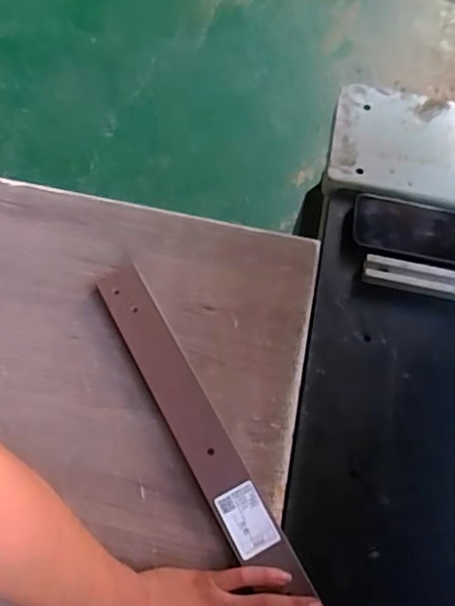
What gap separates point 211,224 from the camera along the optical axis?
2.227ft

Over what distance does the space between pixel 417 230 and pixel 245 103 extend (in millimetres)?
1258

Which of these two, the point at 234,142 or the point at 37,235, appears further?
the point at 234,142

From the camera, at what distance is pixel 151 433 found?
578 millimetres

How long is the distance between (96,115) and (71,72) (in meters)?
0.214

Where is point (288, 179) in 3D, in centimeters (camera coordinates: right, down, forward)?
(17.9, -36.8, 166.7)

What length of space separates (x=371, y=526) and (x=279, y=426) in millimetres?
131

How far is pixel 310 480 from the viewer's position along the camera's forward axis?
1.870 ft

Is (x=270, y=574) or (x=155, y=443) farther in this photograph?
(x=155, y=443)

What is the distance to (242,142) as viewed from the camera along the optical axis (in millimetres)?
1739

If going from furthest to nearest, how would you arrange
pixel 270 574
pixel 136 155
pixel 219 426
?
pixel 136 155, pixel 219 426, pixel 270 574

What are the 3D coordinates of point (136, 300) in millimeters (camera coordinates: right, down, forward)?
(-101, -3, 615)

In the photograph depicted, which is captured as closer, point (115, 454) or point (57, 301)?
point (115, 454)

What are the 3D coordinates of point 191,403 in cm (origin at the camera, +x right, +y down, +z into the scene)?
(-3.7, 10.3, 57.8)

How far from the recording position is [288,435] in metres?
0.585

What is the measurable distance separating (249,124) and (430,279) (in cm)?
124.4

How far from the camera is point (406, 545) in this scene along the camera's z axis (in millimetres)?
554

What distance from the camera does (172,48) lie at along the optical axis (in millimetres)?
1835

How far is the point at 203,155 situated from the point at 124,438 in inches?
50.91

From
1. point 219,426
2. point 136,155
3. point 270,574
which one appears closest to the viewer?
point 270,574

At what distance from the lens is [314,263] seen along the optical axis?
0.665 meters

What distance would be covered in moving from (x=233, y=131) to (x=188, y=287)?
4.060ft

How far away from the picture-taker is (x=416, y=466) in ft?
1.908
